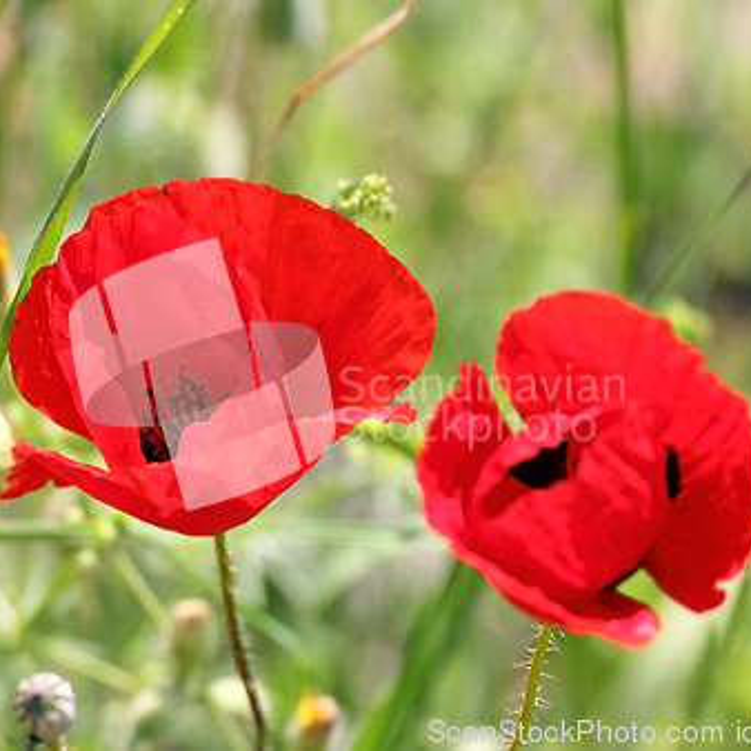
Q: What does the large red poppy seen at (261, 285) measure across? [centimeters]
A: I'd estimate 6.6 centimeters.
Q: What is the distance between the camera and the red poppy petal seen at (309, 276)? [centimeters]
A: Estimated at 39.9 centimeters.
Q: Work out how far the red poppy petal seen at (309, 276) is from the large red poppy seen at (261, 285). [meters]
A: They're about 0.009 meters apart.
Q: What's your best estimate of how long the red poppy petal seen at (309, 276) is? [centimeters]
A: It comes to about 5.2 centimeters.
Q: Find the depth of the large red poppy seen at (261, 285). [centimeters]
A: Estimated at 40.1 centimeters.
